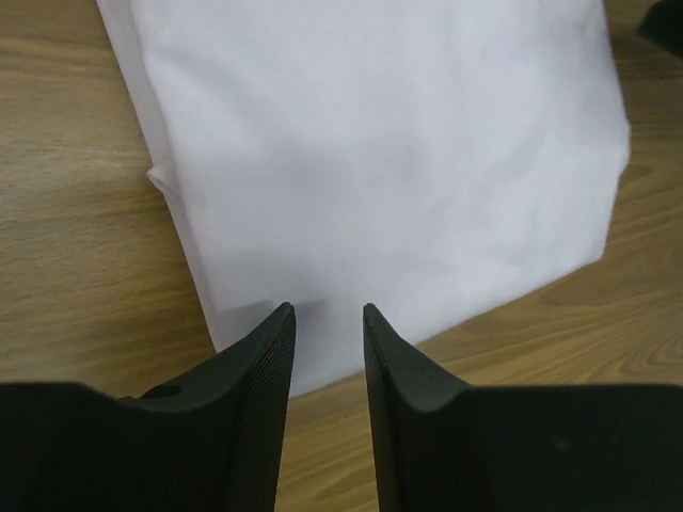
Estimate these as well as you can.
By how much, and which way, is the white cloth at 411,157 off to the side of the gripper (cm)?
3.6cm to the right.
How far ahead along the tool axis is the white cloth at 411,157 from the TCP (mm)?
72mm.
